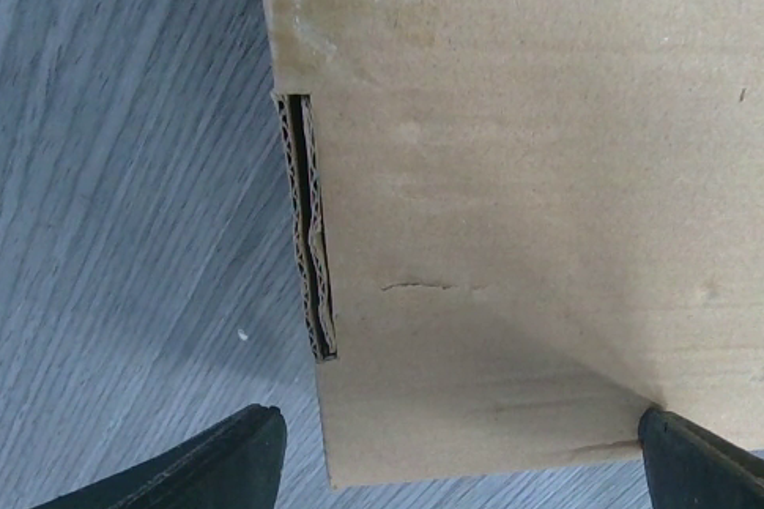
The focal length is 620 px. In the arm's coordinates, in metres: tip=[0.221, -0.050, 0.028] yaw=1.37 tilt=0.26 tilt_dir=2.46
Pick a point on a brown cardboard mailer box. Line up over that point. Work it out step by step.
Brown cardboard mailer box: pixel (597, 189)
Spot straight below the gripper: (461, 419)
Gap right in the picture ≈ 0.022 m
Gap up in the picture ≈ 0.062 m
Picture right, in the arm's axes = (cos(yaw), sin(yaw)) = (cos(1.37), sin(1.37)) = (0.199, 0.980)
Picture up, in the arm's axes = (-sin(yaw), cos(yaw)) = (-0.980, 0.199)
Move = gap right * picture right + gap up * picture up = 0.022 * (0.199, 0.980) + 0.062 * (-0.980, 0.199) = (-0.056, 0.034) m
Goal = tip + move = (0.221, -0.050) + (-0.056, 0.034) = (0.165, -0.016) m
Length of the move = sqrt((-0.056)^2 + 0.034^2) = 0.066 m
Lined up already (within 0.02 m)? 0.066 >= 0.02, so no
